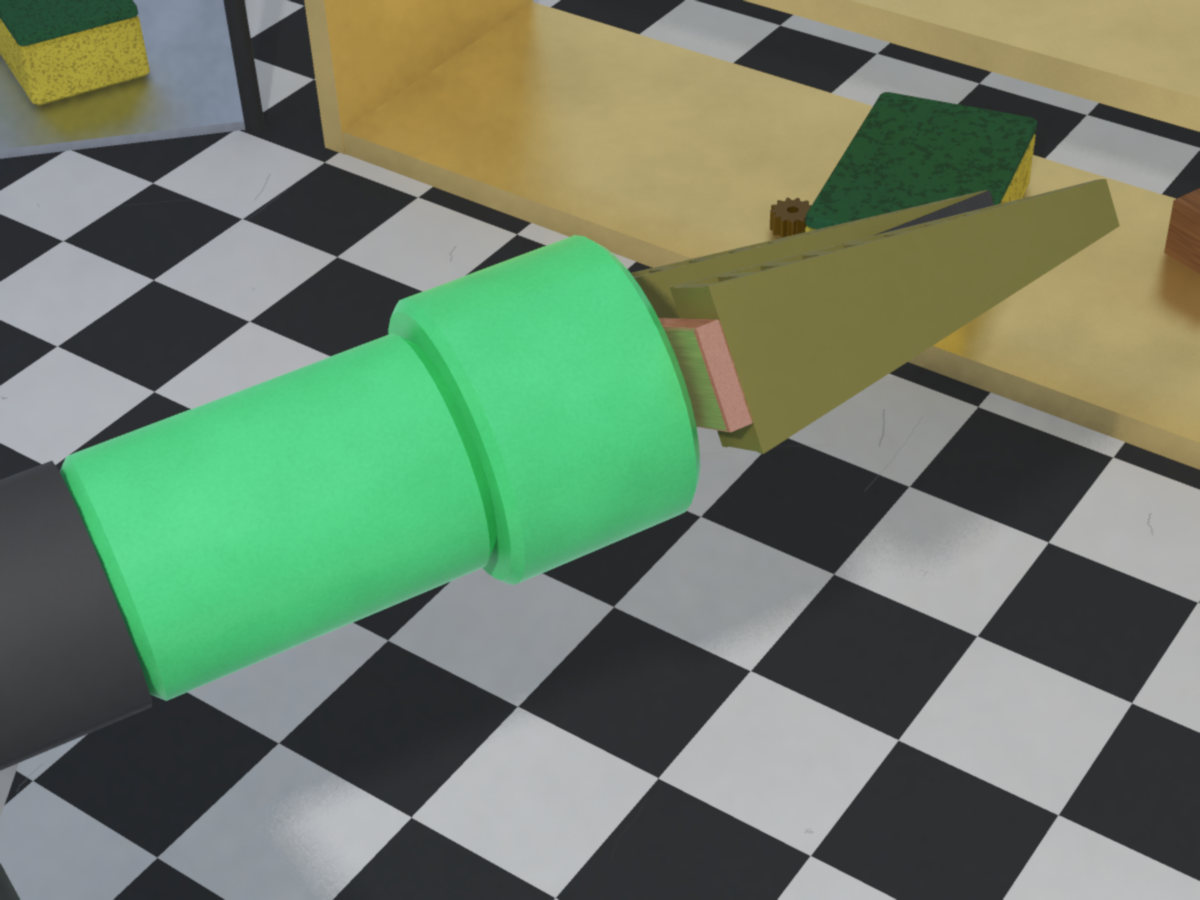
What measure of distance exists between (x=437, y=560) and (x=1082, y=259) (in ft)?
1.78

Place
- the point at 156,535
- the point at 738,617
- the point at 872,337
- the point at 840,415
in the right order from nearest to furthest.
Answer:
1. the point at 156,535
2. the point at 872,337
3. the point at 738,617
4. the point at 840,415

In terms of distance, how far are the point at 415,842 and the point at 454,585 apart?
0.12 m

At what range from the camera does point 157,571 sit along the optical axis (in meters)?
0.38

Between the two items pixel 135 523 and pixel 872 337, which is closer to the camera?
pixel 135 523

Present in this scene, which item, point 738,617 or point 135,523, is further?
point 738,617

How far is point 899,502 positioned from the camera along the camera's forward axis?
30.57 inches

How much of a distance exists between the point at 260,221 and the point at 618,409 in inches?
22.66

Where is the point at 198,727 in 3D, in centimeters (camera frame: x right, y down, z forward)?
(-14.1, 9.8, 69.8)

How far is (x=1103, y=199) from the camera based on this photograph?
0.44 m

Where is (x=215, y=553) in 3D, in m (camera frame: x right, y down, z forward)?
(-0.074, 0.020, 0.383)

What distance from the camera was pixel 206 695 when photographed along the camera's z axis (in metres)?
0.71

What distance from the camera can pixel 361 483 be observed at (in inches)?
15.44

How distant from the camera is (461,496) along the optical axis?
1.311 ft

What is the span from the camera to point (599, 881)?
64.1 cm

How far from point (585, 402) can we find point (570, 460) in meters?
0.01

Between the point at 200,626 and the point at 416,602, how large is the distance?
358mm

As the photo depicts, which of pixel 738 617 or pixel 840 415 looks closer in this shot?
pixel 738 617

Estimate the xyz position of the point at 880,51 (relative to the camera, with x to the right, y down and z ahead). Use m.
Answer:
(0.149, -0.211, 1.050)

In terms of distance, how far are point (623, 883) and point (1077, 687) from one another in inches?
7.10

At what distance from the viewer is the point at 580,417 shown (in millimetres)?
400

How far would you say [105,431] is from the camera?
82.7 centimetres

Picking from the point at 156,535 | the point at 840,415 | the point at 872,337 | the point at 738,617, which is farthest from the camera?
the point at 840,415
